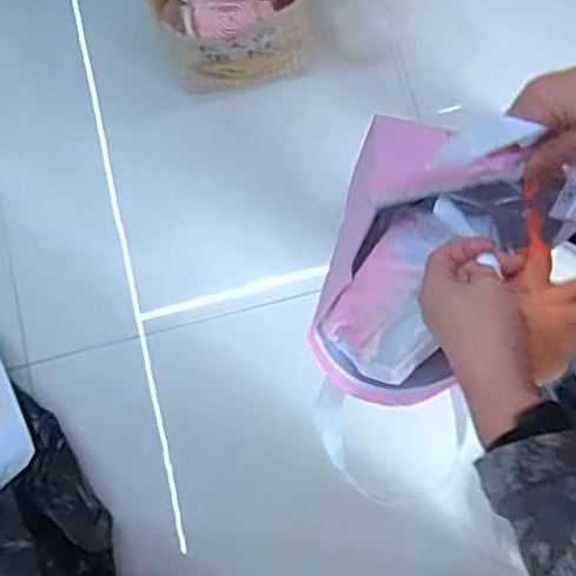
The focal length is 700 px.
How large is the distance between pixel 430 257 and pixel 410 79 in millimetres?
984

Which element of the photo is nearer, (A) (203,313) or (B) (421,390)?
(B) (421,390)

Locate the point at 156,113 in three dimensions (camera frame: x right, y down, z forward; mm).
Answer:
(-274, -369, 1456)

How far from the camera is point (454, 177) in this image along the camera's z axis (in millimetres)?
507

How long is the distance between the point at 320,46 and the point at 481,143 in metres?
0.976

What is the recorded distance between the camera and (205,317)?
136.3 cm

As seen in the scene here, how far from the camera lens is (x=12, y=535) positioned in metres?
1.167

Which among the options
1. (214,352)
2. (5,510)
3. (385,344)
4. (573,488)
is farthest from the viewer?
(214,352)

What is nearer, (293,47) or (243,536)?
(293,47)

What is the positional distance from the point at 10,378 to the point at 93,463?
9.31 inches

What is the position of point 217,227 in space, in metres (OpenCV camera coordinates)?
(-0.150, -0.135, 1.519)

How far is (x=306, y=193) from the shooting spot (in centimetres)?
149.5

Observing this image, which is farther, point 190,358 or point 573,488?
point 190,358

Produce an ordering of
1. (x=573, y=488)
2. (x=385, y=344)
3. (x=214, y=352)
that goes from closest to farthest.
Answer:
(x=573, y=488)
(x=385, y=344)
(x=214, y=352)

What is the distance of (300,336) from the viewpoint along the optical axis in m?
1.323

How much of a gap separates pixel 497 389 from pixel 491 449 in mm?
37

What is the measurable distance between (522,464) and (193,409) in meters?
1.049

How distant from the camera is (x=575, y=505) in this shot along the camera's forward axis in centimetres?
39.2

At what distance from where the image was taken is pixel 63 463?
1.282 meters

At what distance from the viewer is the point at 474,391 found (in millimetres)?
453

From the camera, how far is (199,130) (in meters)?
1.441

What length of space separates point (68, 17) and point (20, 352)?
79.5cm

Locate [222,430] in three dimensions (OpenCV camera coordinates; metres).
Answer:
(-0.124, 0.267, 1.408)
